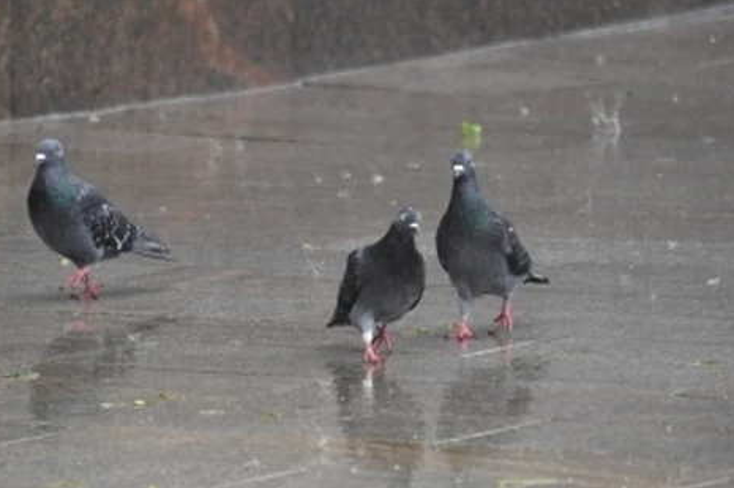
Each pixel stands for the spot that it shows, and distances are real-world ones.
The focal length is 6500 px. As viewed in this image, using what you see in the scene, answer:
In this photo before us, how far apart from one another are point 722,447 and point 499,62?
18.1 m

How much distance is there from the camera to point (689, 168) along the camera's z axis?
2793cm

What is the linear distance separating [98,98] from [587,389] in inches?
537

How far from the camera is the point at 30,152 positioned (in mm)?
29673

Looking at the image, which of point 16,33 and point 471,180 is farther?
point 16,33

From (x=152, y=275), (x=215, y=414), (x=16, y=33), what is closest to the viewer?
(x=215, y=414)

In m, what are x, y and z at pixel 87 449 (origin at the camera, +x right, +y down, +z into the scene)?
(-0.75, 0.55, 17.43)

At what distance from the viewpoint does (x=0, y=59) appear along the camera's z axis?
31.3m

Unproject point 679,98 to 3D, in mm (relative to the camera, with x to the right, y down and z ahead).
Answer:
(1556, -723, 32369)

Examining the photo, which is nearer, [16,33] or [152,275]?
[152,275]

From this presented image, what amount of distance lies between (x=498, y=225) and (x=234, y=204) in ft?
20.5

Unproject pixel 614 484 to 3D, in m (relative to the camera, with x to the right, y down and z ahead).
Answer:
(0.63, 0.61, 16.40)

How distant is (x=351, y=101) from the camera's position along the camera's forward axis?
32.7 metres

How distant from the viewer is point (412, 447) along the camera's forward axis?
1738cm

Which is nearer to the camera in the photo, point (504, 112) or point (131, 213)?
point (131, 213)

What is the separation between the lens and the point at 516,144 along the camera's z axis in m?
29.5

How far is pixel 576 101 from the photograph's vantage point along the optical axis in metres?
32.3

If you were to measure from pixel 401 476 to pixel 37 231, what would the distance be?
5872 mm

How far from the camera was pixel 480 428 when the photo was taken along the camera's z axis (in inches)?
703

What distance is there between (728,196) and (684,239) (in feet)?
6.87

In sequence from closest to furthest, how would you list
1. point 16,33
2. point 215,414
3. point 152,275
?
point 215,414 → point 152,275 → point 16,33

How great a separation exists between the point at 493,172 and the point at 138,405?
9.25 metres

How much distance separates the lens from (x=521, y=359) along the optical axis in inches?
782
